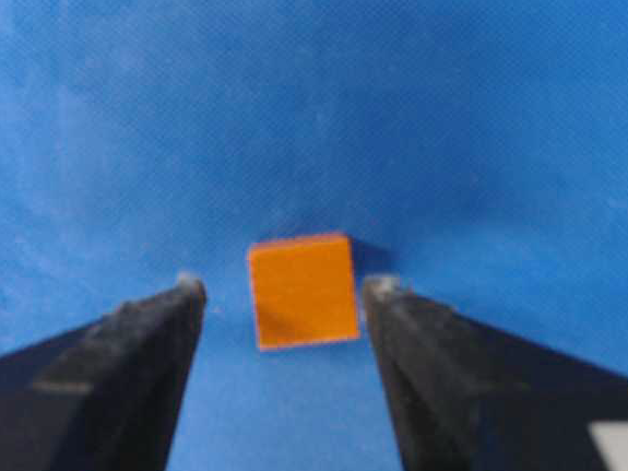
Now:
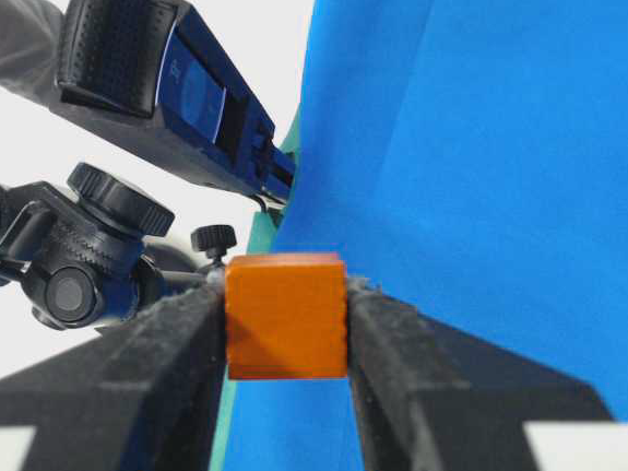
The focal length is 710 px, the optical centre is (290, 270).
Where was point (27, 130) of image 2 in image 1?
out of view
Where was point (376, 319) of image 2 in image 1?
on the gripper
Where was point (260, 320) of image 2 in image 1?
moved
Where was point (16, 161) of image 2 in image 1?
out of view
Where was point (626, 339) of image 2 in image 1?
out of view
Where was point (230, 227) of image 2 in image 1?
out of view
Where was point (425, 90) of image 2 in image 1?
out of view
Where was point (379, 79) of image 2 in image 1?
out of view
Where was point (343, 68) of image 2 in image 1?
out of view
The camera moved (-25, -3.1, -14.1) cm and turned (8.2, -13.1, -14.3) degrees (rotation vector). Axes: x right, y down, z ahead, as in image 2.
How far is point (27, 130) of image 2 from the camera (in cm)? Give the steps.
In image 1: out of view, so can't triangulate
Depth by eye ≈ 50.1 cm
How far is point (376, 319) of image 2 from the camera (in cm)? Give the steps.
In image 1: it moves with the camera, so can't triangulate
Depth by eye ≈ 12.2 cm
